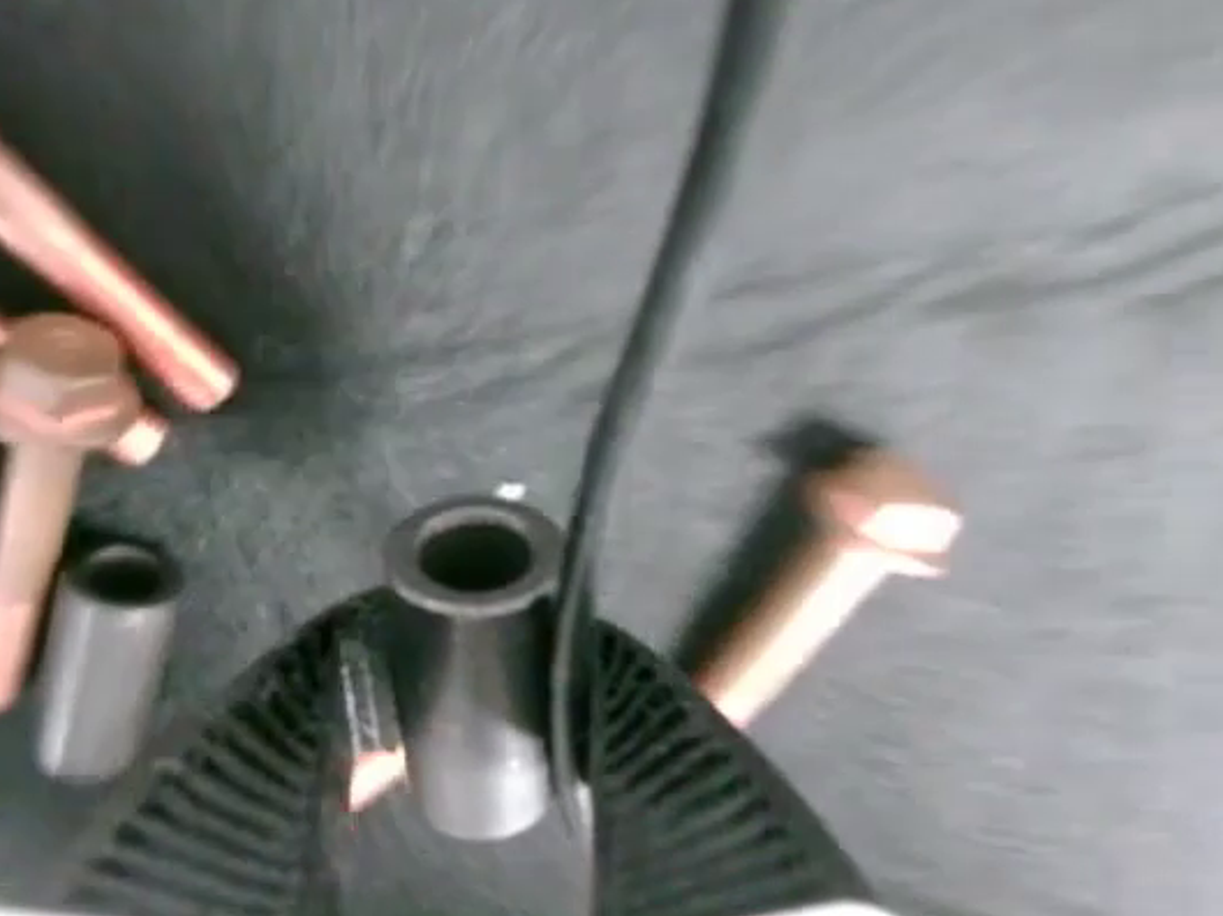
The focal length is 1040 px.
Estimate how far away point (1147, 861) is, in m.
0.214
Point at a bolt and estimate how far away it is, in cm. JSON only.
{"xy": [884, 523], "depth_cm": 15.8}
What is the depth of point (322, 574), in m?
0.178
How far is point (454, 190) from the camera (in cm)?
14.3
